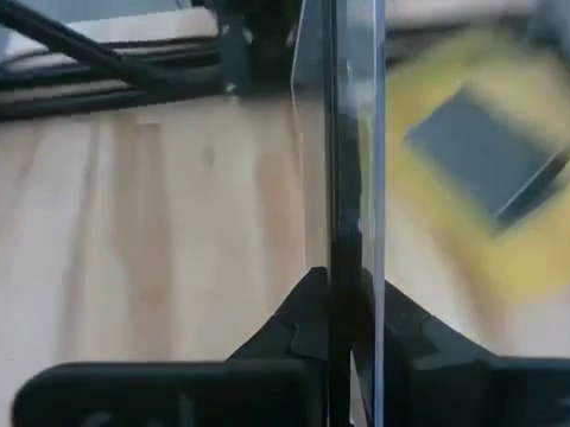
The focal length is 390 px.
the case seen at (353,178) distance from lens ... 7.8 cm
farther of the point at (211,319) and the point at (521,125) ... the point at (521,125)
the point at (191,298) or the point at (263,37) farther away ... the point at (263,37)
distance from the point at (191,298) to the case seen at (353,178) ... 31.7 cm
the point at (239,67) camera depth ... 46.3 cm
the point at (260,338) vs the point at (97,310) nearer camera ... the point at (260,338)
